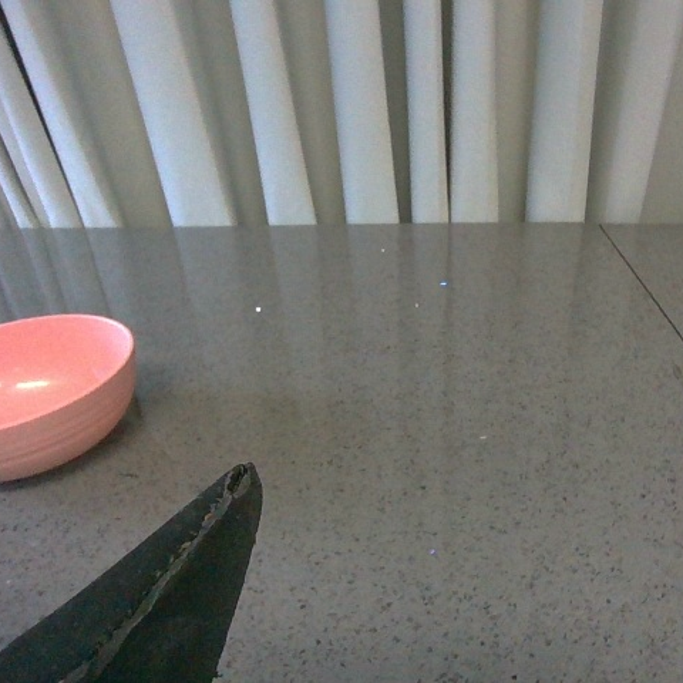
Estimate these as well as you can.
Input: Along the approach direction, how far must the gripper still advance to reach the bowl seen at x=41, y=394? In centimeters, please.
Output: around 23.1 centimeters
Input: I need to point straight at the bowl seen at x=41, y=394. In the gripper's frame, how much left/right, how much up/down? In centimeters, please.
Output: left by 26.4 centimeters and down by 14.4 centimeters
